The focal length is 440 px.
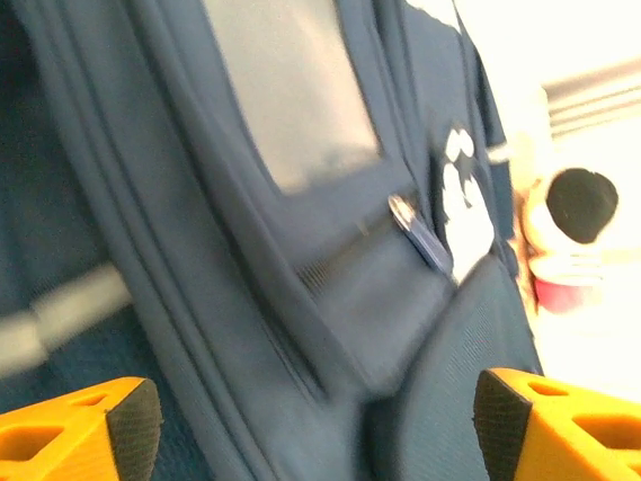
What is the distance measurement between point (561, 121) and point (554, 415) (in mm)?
828

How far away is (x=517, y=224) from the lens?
0.528 metres

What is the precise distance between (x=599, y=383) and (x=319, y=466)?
70.1 centimetres

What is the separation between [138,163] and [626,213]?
77.8 centimetres

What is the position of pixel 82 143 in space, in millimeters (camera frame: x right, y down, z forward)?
(-57, -23, 102)

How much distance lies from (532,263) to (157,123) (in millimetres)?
496

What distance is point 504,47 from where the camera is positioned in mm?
588

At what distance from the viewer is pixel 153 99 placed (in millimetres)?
109

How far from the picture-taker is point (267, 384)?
0.124 meters

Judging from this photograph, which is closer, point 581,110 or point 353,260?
point 353,260

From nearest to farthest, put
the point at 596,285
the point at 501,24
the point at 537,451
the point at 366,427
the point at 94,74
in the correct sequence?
the point at 537,451 → the point at 94,74 → the point at 366,427 → the point at 596,285 → the point at 501,24

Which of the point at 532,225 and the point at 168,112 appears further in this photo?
the point at 532,225

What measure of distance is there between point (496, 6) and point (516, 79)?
10.1 centimetres

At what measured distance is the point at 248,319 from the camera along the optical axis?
0.123m

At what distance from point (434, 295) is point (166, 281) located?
0.423 feet

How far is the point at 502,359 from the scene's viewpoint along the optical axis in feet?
0.801

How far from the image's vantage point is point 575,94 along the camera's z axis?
2.480 feet

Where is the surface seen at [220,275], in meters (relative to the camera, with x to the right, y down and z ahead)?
(-0.027, 0.009, 0.118)

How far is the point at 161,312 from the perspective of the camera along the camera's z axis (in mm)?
108

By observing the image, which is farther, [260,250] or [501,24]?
[501,24]

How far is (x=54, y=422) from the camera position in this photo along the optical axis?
7.1 centimetres

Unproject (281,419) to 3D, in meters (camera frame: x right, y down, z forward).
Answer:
(-0.011, 0.051, 0.125)

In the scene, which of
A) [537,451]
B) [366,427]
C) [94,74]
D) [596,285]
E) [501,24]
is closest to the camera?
[537,451]
